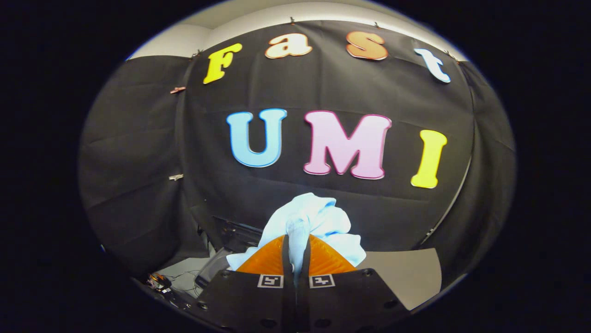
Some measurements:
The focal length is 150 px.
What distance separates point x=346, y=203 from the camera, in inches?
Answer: About 25.4 in
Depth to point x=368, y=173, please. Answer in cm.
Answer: About 58.6 cm
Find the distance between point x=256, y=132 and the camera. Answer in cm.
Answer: About 65.4 cm
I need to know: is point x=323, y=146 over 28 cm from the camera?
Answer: Yes
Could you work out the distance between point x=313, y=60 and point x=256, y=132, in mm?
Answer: About 469 mm
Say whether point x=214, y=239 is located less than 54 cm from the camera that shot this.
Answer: No
